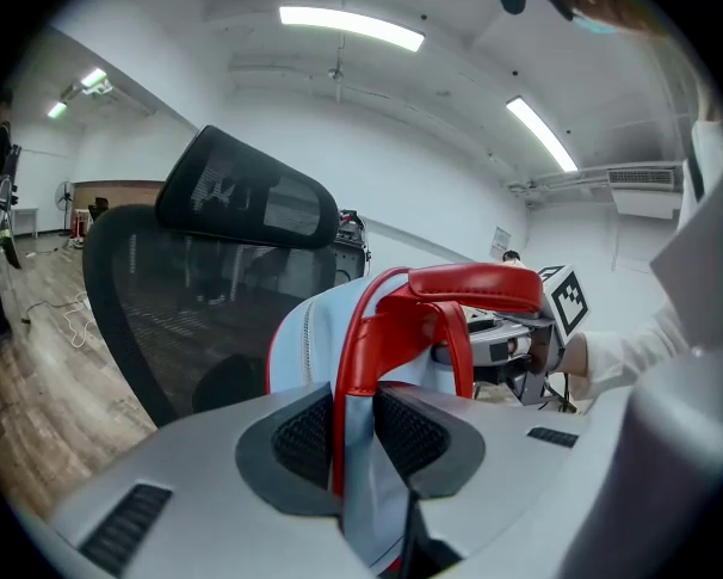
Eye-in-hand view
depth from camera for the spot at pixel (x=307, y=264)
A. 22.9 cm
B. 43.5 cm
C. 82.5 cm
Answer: B.
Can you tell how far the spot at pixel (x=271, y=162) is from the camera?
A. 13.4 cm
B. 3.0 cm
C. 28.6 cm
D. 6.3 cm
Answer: C.
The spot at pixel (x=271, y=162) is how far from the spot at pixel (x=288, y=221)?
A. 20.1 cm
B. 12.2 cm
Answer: B.
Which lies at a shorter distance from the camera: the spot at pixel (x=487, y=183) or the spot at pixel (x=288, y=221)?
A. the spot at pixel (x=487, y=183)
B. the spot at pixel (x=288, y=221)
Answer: B.
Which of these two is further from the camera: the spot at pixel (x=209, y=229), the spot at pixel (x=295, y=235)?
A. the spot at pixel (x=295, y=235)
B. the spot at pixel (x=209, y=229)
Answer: A.
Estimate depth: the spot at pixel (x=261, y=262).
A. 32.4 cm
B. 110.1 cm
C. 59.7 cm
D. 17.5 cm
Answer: A.
